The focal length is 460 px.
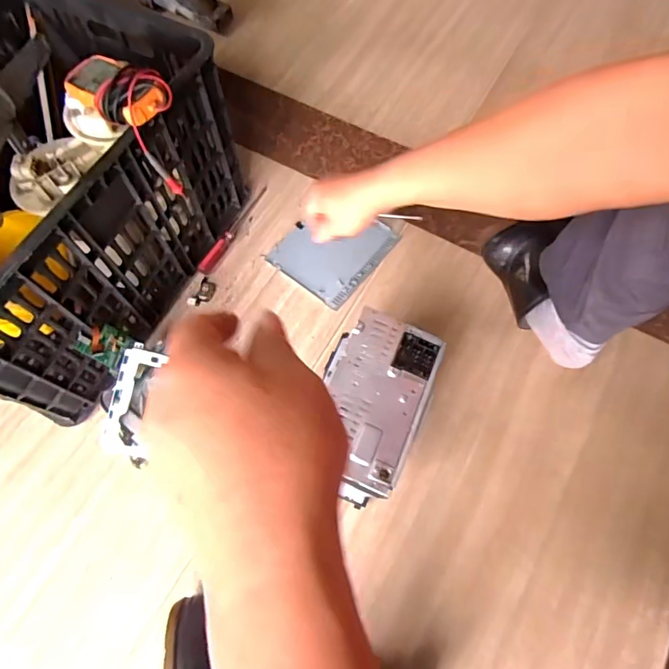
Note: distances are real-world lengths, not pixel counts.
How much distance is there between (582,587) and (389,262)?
0.53m

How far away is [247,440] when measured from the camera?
5.90 inches

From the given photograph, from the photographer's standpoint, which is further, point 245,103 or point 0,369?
point 245,103

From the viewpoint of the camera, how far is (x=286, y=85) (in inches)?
36.60

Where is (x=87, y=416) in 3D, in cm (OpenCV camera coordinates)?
(-36.4, 12.0, 67.8)

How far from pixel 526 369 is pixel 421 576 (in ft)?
1.07

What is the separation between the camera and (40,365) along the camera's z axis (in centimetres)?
55.6

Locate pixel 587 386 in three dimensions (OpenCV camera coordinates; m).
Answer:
(0.371, 0.076, 0.673)

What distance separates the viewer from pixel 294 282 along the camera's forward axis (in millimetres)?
751

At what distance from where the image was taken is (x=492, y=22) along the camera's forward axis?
3.454 ft

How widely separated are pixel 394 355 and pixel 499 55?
3.006 ft

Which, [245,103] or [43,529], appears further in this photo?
[245,103]

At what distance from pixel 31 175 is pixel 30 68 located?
245 millimetres

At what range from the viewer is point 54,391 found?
0.60 m

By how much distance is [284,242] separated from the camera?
2.569ft

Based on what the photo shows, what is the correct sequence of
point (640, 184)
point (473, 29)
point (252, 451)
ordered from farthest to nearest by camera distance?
point (473, 29) > point (640, 184) > point (252, 451)

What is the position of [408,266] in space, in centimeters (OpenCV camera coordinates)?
(12.2, -11.3, 76.0)

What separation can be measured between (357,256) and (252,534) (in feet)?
2.18

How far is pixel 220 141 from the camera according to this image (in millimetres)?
663

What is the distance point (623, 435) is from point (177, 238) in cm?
71.3

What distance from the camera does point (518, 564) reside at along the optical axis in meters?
0.60

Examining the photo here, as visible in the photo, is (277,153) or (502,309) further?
(277,153)

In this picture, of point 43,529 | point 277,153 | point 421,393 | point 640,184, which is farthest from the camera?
point 277,153
